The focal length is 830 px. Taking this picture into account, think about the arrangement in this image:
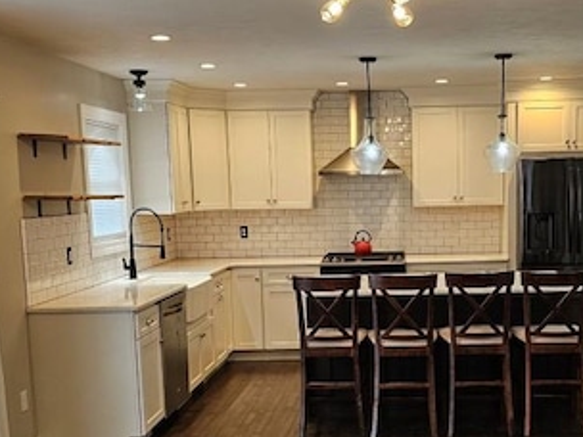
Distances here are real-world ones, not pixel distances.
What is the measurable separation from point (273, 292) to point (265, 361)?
636mm

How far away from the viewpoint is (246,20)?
4357mm

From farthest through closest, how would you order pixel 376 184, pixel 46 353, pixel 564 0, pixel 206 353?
1. pixel 376 184
2. pixel 206 353
3. pixel 46 353
4. pixel 564 0

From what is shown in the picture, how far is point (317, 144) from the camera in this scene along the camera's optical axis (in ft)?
25.3

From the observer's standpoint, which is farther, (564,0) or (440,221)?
(440,221)

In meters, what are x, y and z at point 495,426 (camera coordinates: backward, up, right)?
(-5.04, -1.32, 1.29)

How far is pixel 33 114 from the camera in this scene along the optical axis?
16.9ft

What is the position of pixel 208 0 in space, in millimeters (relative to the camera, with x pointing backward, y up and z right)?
(-3926, 969, -359)

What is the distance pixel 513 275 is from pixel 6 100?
2996 millimetres

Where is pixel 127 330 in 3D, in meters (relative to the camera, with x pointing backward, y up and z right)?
(-4.83, -0.64, -0.92)

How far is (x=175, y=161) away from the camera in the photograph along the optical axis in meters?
7.07

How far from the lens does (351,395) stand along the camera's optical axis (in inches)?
221

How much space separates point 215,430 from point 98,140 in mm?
2152

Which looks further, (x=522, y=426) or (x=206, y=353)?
(x=206, y=353)

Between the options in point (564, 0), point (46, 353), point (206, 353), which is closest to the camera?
point (564, 0)

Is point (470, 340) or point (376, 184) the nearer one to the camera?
point (470, 340)

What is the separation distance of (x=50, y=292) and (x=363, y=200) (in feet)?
10.9

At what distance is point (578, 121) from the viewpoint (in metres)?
6.90

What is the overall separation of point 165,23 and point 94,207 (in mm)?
2113

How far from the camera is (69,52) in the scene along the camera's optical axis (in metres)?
5.46

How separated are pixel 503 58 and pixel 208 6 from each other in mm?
2427

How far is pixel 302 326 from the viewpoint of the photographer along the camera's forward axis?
5023 millimetres

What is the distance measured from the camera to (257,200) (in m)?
7.56
